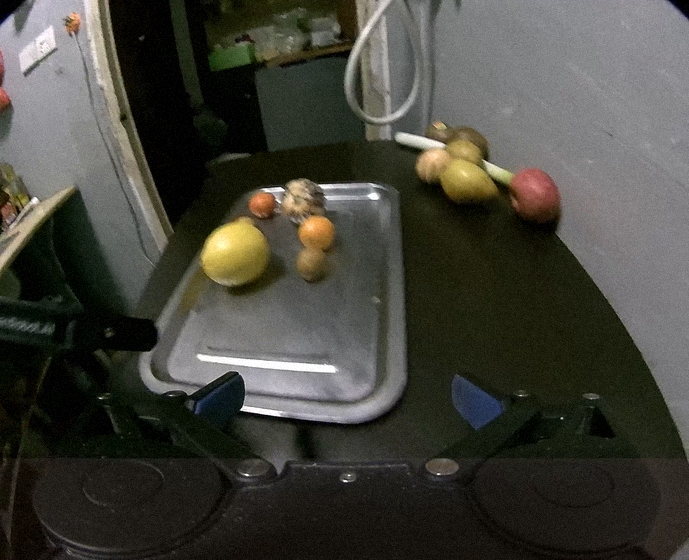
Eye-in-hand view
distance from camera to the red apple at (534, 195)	12.0 inches
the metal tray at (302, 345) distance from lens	9.7 inches
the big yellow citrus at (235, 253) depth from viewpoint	10.5 inches
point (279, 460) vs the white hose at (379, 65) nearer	point (279, 460)
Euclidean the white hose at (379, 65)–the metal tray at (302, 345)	29.8 inches
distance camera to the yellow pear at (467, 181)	13.3 inches
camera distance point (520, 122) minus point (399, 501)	12.0 inches
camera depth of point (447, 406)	7.9 inches
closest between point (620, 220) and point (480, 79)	point (620, 220)
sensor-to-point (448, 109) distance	23.0 inches
